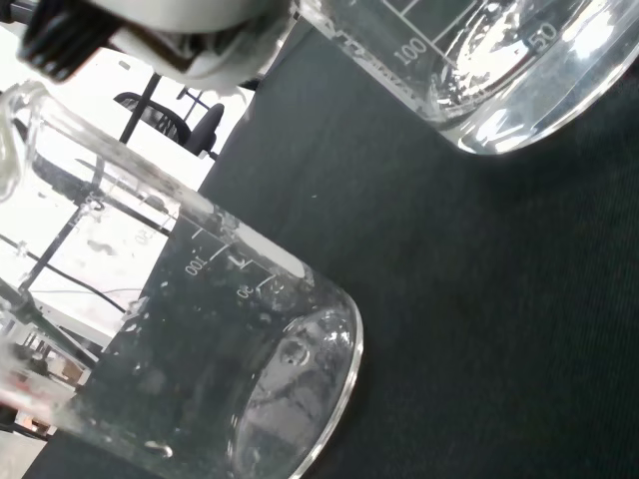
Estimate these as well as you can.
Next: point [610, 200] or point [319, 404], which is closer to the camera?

point [610, 200]

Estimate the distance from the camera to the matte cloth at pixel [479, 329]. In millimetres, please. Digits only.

122

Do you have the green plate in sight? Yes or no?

No

